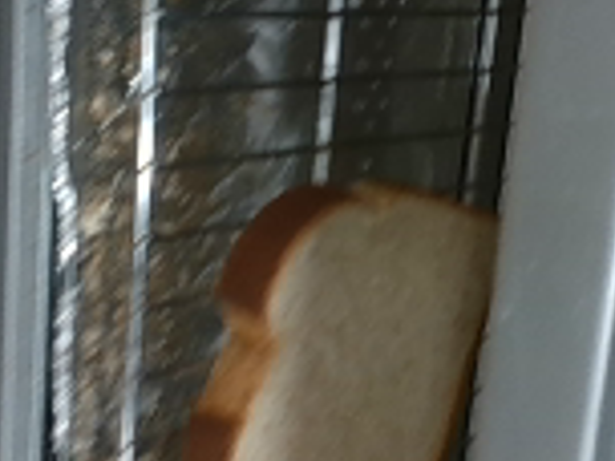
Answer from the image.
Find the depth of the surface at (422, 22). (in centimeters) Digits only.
42.4
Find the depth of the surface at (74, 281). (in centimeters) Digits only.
33.5
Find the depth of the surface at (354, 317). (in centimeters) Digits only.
33.0
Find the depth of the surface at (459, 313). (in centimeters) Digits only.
36.3
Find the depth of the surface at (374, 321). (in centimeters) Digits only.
33.6
